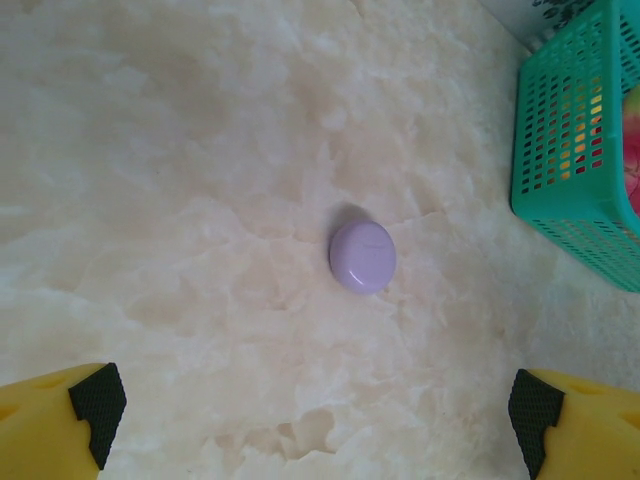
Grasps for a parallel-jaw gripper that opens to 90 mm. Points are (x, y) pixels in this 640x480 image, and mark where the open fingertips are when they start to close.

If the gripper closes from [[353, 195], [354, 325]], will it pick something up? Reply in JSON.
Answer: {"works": true}

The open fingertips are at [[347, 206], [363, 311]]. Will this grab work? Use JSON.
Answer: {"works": true}

